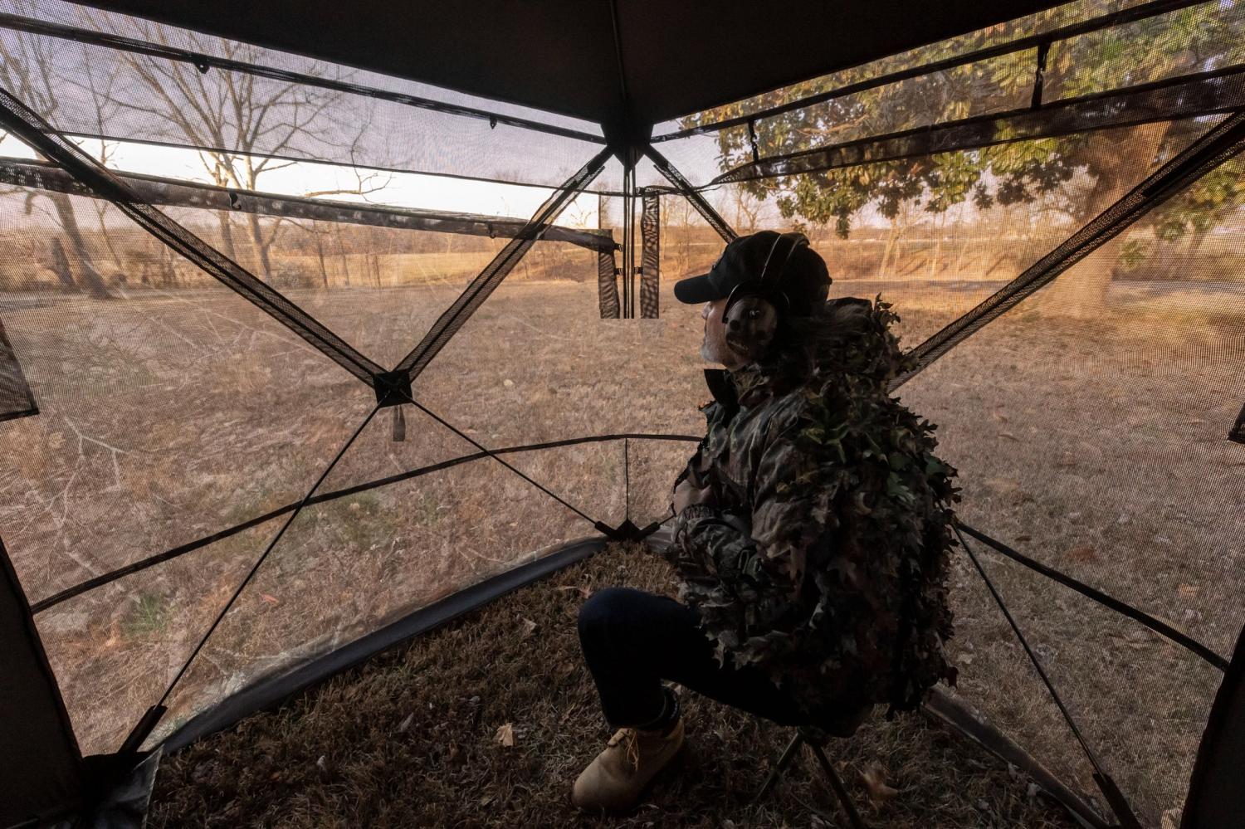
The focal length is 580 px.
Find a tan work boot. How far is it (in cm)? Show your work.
Position in the image: (625, 768)
Edge pixels: (577, 806), (682, 724)
Size in the image = √((682 - 577)² + (806 - 724)²) = 133 px
Physical size ≈ 27.1 cm
Depth = focal length · physical size / size in the image = 580 · 27.1 / 133 = 118.2 cm
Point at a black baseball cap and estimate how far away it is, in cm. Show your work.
Position in the image: (749, 265)
Edge pixels: (675, 283), (828, 271)
Size in the image = √((828 - 675)² + (283 - 271)²) = 153 px
Physical size ≈ 25.1 cm
Depth = focal length · physical size / size in the image = 580 · 25.1 / 153 = 95.2 cm
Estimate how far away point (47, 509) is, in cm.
106.6
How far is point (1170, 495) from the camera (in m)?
1.041
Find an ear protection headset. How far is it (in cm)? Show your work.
Position in the image: (759, 301)
Edge pixels: (737, 353), (791, 233)
Size in the image = √((791 - 737)² + (353 - 233)²) = 132 px
Physical size ≈ 20.8 cm
Depth = focal length · physical size / size in the image = 580 · 20.8 / 132 = 91.4 cm
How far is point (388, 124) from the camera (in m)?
1.276
